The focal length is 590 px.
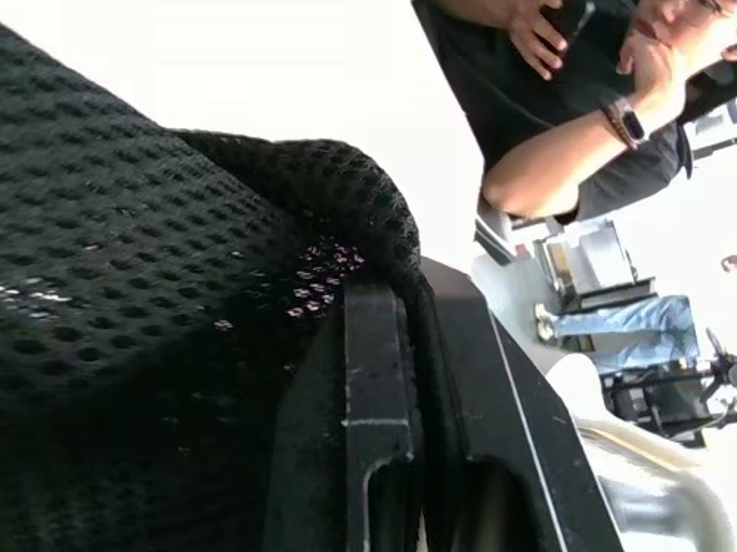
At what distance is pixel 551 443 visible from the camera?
0.06m

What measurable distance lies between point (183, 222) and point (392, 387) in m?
0.04

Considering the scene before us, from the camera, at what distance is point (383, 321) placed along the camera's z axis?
0.07m

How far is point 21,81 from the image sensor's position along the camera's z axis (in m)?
0.08

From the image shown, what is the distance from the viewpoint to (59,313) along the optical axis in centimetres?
7.5

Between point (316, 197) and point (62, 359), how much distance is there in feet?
0.14

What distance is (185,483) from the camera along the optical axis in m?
0.09

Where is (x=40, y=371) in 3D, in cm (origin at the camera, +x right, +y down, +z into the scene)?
(-4.3, 1.2, 7.4)

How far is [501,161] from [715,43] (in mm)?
311

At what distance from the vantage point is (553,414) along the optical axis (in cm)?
6.6

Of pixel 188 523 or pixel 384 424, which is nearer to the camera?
pixel 384 424

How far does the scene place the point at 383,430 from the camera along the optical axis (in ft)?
0.20

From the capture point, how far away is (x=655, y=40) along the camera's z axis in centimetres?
77.5

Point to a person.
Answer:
(595, 52)

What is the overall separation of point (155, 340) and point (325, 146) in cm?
4.0

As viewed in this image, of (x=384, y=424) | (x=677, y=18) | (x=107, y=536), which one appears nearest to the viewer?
(x=384, y=424)

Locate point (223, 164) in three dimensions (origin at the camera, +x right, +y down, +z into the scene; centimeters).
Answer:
(-2.5, -1.9, 9.9)

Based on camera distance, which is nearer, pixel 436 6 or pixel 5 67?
pixel 5 67
